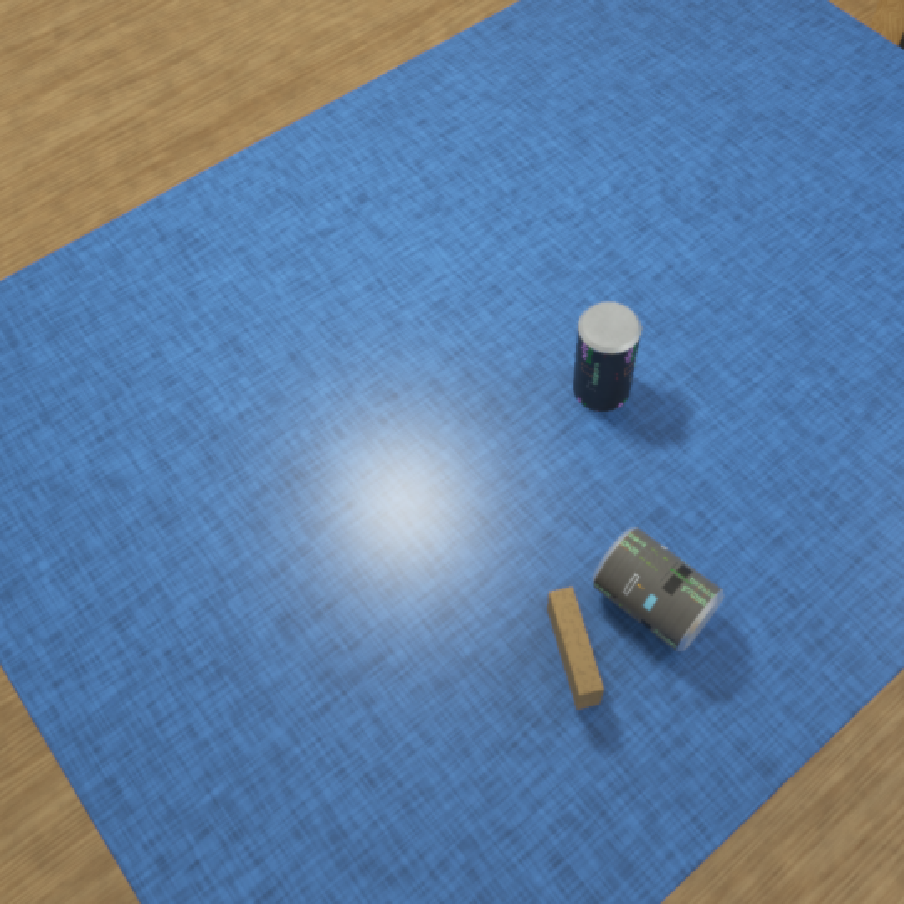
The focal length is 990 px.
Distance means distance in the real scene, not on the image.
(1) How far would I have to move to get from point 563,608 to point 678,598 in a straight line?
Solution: 11.0 cm
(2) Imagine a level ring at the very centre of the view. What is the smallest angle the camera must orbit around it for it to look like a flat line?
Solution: 60 deg
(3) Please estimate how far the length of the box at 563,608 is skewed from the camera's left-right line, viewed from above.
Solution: 77 deg
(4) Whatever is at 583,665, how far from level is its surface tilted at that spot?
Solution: 0 deg
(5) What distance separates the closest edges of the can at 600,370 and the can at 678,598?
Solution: 16.4 cm
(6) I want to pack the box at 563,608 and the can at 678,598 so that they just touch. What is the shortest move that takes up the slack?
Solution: 2.2 cm
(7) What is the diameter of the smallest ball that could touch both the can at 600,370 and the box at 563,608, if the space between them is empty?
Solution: 23.1 cm
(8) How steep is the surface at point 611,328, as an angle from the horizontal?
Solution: 0 deg
